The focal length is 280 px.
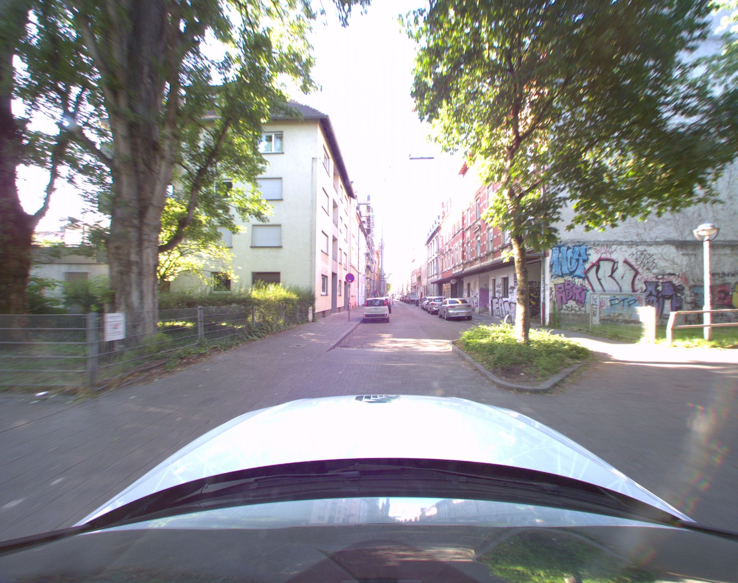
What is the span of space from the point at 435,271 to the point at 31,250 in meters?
44.2

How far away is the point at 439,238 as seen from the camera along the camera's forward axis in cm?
4251

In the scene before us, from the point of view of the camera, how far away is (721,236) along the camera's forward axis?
13.0m

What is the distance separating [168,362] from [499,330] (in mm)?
8558

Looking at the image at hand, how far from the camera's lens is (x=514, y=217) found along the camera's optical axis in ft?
21.0

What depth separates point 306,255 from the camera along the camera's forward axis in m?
16.0

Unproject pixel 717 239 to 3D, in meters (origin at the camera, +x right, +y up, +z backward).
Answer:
(16.17, 2.35, -13.02)

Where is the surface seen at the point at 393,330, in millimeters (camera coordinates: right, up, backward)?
(875, -1858, -12683)

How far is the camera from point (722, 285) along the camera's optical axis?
1288cm

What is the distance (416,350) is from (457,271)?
81.4ft

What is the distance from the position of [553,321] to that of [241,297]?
13.6m

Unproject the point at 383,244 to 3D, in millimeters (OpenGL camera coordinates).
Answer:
(1585, 8056, -49120)

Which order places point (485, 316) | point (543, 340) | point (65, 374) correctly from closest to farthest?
point (65, 374)
point (543, 340)
point (485, 316)

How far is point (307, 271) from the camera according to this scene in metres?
16.0

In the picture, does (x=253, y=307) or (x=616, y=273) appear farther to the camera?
(x=616, y=273)

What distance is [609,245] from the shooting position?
13.2 meters

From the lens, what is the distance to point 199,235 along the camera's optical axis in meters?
8.45

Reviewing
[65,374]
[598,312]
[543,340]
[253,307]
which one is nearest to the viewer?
[65,374]

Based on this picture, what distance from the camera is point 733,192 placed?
42.7 ft

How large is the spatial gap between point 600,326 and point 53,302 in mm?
20512

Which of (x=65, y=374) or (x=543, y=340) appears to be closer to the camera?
(x=65, y=374)

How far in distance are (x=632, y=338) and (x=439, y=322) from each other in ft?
29.6

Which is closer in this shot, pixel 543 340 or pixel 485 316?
pixel 543 340
